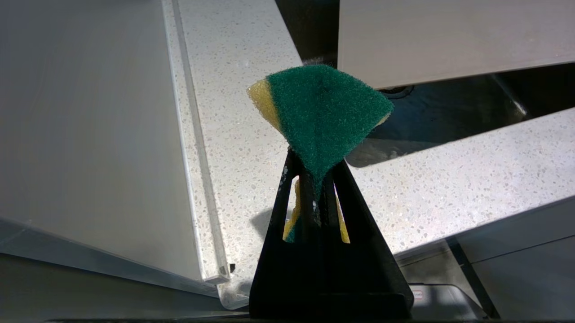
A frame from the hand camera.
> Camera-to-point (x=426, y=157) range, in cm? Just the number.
33.5
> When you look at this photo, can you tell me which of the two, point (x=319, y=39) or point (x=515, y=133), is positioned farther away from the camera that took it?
point (x=319, y=39)
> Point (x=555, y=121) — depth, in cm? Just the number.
35.0
